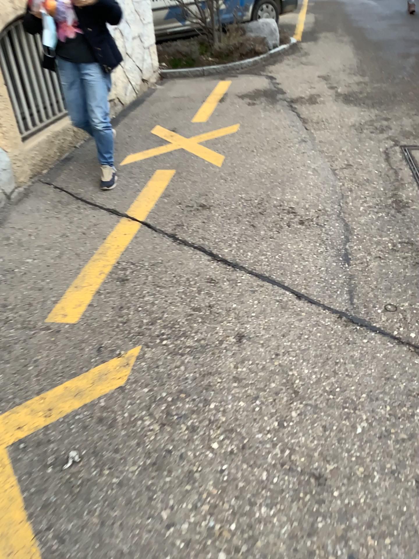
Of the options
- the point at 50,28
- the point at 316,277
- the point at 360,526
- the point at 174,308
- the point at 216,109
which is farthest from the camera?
the point at 216,109

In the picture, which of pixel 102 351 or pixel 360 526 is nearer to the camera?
pixel 360 526

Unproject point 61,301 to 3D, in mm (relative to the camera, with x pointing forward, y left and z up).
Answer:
(2133, 683, -129)

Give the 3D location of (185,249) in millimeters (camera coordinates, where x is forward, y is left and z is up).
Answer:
(2463, 123, 131)

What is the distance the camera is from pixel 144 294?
214 cm

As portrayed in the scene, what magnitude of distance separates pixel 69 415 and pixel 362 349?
43.2 inches

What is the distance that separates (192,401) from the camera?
1597 mm

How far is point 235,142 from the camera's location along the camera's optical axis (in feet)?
12.6

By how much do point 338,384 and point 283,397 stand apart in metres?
0.21

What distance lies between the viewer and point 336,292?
6.81ft

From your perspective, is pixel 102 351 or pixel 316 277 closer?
pixel 102 351

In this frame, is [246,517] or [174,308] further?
[174,308]

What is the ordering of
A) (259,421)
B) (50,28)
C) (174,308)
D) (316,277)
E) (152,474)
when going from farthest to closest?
(50,28)
(316,277)
(174,308)
(259,421)
(152,474)

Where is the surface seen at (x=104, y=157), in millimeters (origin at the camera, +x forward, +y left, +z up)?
(3193, 719, 805)

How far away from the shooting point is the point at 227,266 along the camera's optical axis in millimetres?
2301

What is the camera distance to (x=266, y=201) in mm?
2904

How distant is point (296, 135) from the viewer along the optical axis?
154 inches

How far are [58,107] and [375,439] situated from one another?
3590mm

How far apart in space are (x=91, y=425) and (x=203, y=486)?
44 centimetres

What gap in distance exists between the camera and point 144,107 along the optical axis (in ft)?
16.3

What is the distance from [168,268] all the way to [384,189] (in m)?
1.53

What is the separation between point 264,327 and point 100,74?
209 centimetres

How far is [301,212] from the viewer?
2760 millimetres
